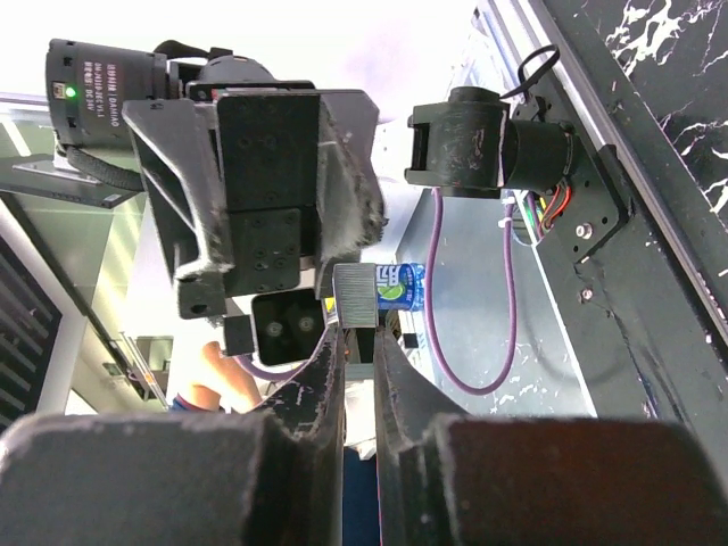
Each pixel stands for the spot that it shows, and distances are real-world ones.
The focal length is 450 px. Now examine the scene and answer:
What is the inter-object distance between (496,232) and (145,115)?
46.2 centimetres

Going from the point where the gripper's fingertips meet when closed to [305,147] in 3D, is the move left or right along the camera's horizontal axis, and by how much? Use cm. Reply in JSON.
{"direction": "left", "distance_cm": 2.4}

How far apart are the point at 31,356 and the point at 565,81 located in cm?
434.6

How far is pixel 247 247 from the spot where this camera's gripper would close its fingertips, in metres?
0.086

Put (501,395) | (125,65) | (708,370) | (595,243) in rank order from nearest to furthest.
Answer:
(125,65), (708,370), (595,243), (501,395)

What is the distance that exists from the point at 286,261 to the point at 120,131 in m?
0.109

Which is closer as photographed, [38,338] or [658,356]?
[658,356]

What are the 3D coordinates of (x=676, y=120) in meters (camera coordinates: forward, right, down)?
(0.309, 0.216, -0.111)

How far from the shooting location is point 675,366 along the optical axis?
0.306 m

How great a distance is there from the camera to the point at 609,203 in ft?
1.170

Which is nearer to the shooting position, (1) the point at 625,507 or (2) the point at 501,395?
(1) the point at 625,507

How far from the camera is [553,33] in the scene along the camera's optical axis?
1.456ft

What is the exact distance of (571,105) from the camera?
0.409 metres

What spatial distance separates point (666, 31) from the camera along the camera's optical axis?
1.042ft

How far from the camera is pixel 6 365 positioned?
333.5 centimetres

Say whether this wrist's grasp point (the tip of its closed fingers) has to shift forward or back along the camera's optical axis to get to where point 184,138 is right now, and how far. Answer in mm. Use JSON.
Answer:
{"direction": "back", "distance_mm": 18}

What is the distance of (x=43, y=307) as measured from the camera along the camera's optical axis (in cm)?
366.2

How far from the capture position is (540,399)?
450mm

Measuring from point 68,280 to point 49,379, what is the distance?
0.848 m

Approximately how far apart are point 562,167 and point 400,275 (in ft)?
1.269

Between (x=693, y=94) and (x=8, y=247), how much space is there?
13.635 feet

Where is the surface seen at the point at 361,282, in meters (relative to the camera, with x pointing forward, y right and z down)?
(0.133, -0.002, 0.001)

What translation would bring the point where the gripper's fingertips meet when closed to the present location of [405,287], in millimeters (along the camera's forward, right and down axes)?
(596, 63, -4)

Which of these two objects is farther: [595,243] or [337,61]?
[337,61]

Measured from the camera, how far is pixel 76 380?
3892mm

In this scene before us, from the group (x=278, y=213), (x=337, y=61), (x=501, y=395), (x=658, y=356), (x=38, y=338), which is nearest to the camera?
(x=278, y=213)

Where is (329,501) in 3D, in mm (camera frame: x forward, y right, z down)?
(84, -7, 43)
